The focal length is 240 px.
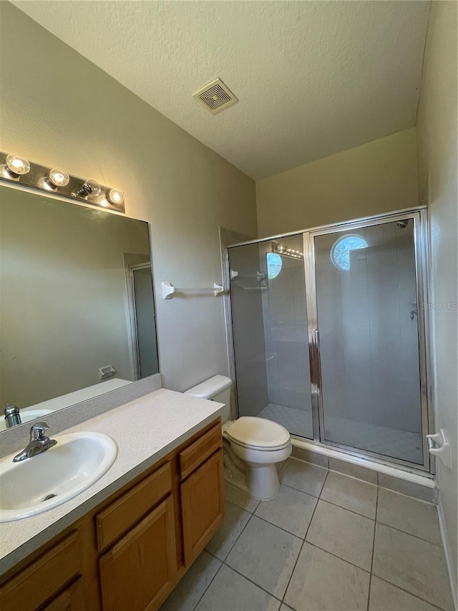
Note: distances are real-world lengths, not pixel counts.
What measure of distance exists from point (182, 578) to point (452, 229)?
1.97m

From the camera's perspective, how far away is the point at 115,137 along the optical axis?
56.1 inches

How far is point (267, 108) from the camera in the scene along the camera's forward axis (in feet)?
5.58

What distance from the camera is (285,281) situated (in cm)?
250

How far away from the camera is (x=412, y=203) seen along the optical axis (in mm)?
2066

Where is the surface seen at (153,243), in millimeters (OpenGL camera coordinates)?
(-500, 407, -1612)

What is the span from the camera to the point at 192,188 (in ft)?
6.34

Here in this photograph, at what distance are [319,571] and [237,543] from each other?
17.0 inches

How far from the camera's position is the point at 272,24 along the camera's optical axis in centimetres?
119

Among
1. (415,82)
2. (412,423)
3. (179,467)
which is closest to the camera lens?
(179,467)

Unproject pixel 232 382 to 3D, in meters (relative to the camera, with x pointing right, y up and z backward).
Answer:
(0.04, -0.70, -2.24)

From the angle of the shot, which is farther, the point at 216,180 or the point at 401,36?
the point at 216,180

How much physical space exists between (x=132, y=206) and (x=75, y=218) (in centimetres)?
36

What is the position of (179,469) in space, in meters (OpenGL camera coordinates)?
(-0.22, -0.72, -1.07)

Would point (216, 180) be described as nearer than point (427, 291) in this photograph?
No

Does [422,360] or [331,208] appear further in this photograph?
[331,208]

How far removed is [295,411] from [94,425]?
6.59 ft

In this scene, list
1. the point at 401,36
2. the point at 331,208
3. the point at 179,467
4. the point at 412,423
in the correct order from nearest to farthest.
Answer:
the point at 179,467
the point at 401,36
the point at 412,423
the point at 331,208

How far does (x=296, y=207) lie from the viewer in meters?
2.57

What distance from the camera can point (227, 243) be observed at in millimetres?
2273

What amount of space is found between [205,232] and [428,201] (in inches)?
60.4

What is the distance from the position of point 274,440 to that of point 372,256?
173 centimetres

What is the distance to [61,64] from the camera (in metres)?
1.20
